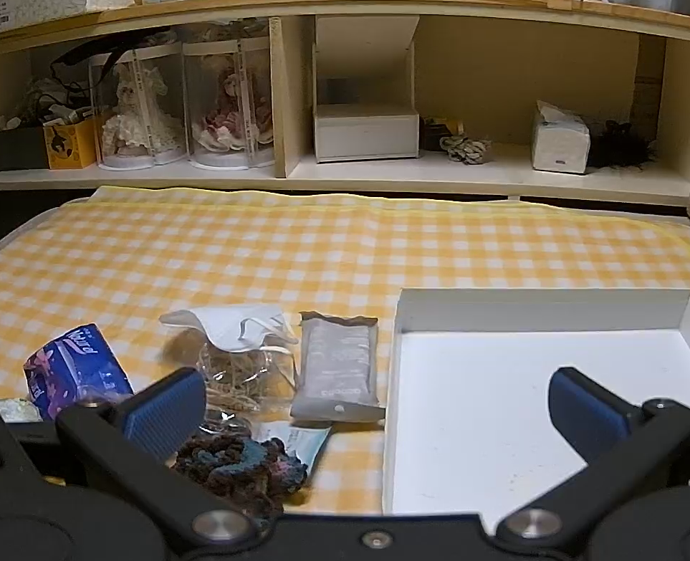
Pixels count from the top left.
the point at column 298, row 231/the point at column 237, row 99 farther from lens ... The point at column 237, row 99.
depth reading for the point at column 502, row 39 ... 87.3 centimetres.
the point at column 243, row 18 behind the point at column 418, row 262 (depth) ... 12.1 centimetres.
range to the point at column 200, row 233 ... 71.3 centimetres.
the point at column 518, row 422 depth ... 42.1 centimetres.
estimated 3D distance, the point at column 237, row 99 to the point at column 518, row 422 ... 68.3 centimetres.
